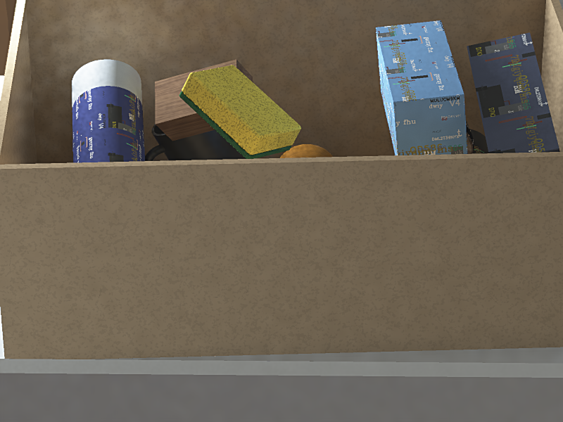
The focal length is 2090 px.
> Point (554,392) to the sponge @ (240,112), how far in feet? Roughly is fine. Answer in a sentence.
They're about 2 ft apart.
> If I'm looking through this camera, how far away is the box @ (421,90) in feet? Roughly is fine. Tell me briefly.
Estimated at 7 ft.
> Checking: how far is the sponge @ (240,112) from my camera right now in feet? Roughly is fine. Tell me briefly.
Estimated at 7 ft.
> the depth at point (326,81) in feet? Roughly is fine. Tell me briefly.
Looks like 8 ft.
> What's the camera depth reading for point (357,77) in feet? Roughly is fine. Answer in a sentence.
The depth is 8 ft.
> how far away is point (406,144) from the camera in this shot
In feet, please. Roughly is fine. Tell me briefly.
About 7 ft from the camera.
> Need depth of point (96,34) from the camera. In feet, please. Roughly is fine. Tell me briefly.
8 ft, roughly.
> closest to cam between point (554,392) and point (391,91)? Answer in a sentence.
Pretty sure it's point (554,392).
